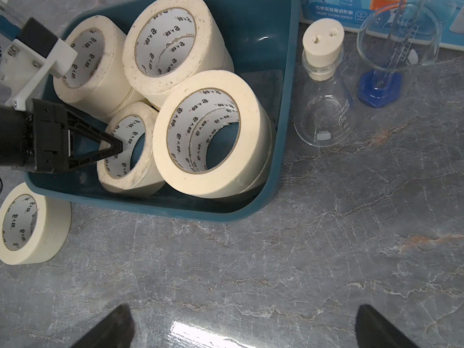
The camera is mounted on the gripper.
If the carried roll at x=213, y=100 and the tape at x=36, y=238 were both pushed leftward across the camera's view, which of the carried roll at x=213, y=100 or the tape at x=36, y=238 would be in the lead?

The tape.

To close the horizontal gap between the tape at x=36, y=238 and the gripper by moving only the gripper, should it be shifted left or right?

Left.

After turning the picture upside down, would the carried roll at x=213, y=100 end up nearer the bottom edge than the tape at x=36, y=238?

Yes.

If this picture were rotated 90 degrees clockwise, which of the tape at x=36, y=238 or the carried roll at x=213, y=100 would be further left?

The tape.

